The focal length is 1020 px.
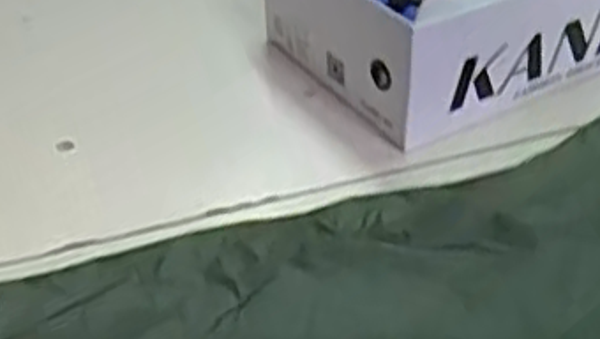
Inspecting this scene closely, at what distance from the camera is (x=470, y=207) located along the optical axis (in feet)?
2.662

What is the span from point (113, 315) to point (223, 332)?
0.077 meters

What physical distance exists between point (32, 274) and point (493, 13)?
0.442 m

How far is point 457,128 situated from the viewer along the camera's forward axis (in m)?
0.911

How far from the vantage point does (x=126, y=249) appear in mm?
770

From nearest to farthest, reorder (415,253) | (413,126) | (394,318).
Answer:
(394,318)
(415,253)
(413,126)

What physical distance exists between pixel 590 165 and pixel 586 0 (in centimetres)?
18.2

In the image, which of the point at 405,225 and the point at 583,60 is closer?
the point at 405,225

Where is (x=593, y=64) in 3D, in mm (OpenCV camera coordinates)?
(283, -101, 977)

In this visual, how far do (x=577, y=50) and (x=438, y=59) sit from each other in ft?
0.570

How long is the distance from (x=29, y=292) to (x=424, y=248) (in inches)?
11.47

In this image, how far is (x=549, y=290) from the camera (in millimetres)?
730

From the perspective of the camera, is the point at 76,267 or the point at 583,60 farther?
the point at 583,60

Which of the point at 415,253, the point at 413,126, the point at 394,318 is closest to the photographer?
the point at 394,318

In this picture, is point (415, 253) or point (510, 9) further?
point (510, 9)

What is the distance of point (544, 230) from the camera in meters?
0.782

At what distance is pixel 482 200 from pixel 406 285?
0.399 feet

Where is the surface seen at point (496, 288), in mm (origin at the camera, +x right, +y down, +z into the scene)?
(141, 85, 734)

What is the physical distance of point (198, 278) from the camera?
742 millimetres

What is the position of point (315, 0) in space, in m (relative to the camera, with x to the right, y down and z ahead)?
(0.015, -0.164, 0.990)

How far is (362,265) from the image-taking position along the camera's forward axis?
29.88 inches

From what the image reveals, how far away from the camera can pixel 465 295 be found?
727 millimetres

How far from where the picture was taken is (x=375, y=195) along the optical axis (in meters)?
0.823
